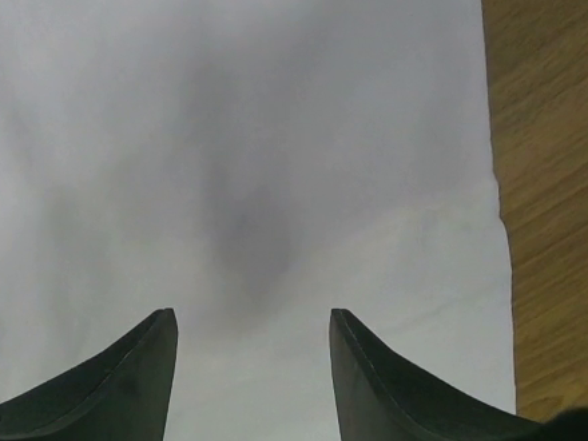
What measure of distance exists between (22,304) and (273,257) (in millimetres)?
91

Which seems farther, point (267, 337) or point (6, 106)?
point (267, 337)

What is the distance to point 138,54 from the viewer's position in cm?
15.7

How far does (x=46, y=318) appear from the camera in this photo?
0.602ft

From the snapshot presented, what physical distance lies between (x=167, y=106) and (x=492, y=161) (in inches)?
4.27

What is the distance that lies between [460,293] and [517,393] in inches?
2.28

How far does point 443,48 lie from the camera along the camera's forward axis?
166 millimetres

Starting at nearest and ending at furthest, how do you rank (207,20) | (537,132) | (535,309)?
(207,20), (537,132), (535,309)

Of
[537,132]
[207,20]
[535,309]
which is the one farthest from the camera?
[535,309]

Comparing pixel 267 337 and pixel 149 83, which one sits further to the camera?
pixel 267 337

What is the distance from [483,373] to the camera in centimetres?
21.2

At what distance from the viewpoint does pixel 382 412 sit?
0.263 feet

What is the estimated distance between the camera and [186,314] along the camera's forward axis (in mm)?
189

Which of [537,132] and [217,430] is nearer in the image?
[537,132]

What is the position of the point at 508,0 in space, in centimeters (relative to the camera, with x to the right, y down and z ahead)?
(6.4, -6.6, 16.4)

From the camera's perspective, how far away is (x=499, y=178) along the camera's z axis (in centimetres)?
18.3

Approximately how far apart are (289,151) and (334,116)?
18 millimetres

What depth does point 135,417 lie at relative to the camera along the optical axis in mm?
102

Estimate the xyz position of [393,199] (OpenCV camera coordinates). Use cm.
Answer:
(3.4, -0.7, 18.2)

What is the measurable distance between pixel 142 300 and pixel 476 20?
14.3cm

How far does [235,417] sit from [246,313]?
0.160 ft

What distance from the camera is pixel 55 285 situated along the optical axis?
0.180 meters

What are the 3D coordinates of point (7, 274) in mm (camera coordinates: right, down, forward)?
(-100, 19, 176)
